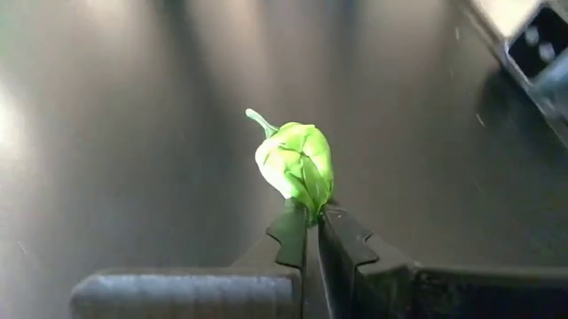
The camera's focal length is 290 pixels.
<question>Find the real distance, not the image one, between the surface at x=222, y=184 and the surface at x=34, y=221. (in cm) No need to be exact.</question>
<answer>12 centimeters</answer>
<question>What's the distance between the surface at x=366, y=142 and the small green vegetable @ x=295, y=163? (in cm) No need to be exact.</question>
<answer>11 centimeters</answer>
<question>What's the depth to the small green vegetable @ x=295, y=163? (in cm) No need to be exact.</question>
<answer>10 centimeters</answer>
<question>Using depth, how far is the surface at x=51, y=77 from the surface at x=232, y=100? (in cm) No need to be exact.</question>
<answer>17 centimeters</answer>
